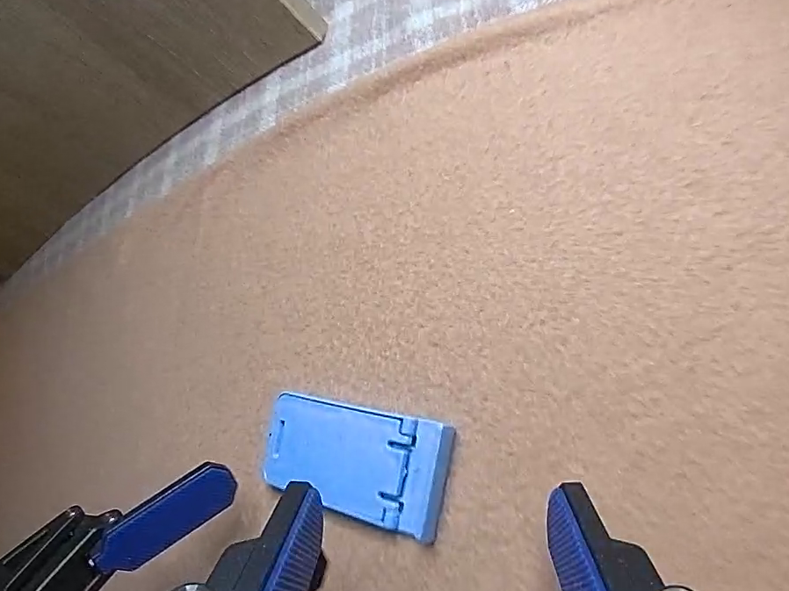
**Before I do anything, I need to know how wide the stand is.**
Approx. 0.037 metres.

